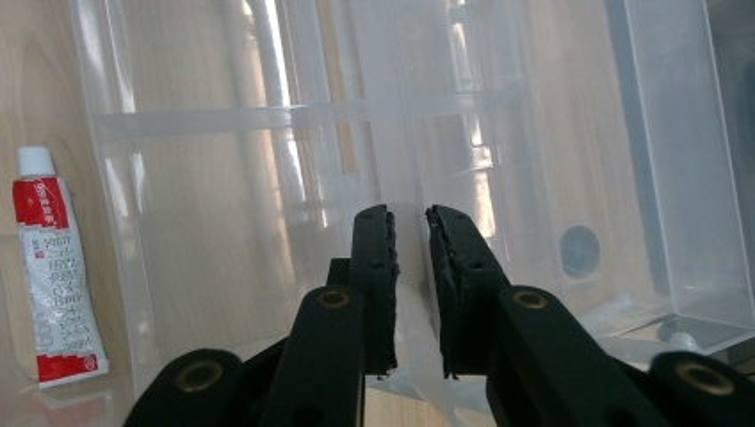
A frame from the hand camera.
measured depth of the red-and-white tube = 0.214 meters
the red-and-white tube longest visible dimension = 0.135 meters
